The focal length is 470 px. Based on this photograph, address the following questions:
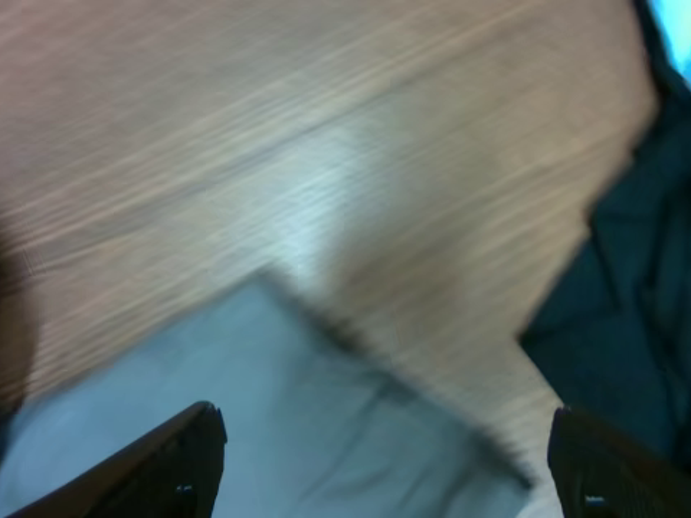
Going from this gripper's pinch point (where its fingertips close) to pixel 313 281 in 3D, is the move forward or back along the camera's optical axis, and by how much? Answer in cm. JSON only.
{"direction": "forward", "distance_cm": 18.7}

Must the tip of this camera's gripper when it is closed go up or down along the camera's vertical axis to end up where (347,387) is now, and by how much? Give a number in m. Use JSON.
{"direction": "down", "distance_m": 0.044}

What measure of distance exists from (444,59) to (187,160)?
161mm

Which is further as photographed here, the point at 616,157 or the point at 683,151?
the point at 616,157

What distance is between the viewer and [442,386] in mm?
282

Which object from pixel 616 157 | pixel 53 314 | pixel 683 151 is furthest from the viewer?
pixel 53 314

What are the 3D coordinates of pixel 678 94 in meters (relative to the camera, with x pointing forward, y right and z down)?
(0.246, 0.188, -0.093)

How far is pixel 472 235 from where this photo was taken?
0.275m

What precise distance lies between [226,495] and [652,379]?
271mm

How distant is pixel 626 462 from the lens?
6.4 cm

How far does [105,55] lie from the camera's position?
0.907 feet

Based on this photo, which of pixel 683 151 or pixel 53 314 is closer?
pixel 683 151

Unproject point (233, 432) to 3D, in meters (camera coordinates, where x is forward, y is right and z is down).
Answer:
(0.290, -0.067, 0.105)

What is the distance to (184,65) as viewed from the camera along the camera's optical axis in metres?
0.275

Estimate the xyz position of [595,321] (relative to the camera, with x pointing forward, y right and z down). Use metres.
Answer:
(0.271, 0.152, 0.038)

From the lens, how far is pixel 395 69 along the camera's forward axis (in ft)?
0.888

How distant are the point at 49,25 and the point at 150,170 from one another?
9.7cm

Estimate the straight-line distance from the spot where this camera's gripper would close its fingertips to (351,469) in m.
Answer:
0.216

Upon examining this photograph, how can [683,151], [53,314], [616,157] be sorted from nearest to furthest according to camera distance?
1. [683,151]
2. [616,157]
3. [53,314]

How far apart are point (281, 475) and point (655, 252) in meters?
0.262

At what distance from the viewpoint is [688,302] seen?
24.8cm

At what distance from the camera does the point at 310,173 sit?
277 mm

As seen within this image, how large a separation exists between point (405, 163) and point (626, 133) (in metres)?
0.136

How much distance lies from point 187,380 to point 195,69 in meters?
0.182

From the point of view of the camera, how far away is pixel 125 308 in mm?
287

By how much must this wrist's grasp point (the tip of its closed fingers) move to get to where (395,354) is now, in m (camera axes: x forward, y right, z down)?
(0.188, 0.023, 0.024)
